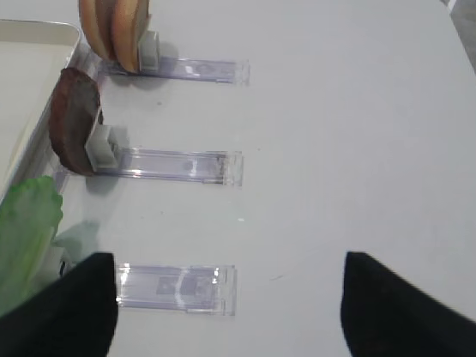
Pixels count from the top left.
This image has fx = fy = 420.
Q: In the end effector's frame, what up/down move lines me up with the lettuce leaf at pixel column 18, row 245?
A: down 60 mm
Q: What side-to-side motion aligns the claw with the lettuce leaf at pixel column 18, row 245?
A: left 132 mm
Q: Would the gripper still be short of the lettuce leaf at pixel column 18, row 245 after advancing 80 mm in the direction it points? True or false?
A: true
